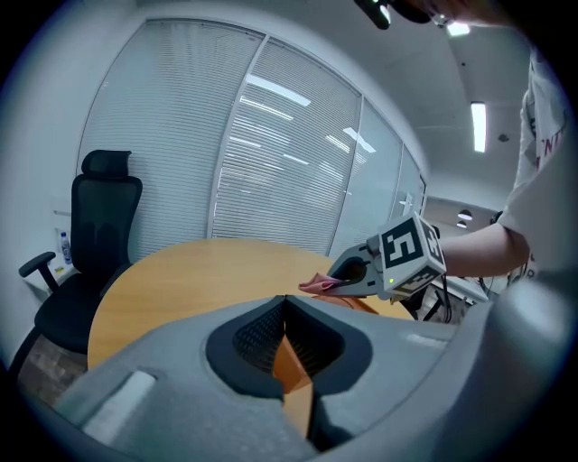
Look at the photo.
point 306,180 distance from viewpoint (cm): 107.2
more remote of point 378,151 and point 258,262: point 378,151
far object point 343,198 vs point 326,148: point 343,198
point 315,270 compared to point 239,220, nearer: point 315,270
3D dist point 326,148 to point 258,262 (cm): 108.5
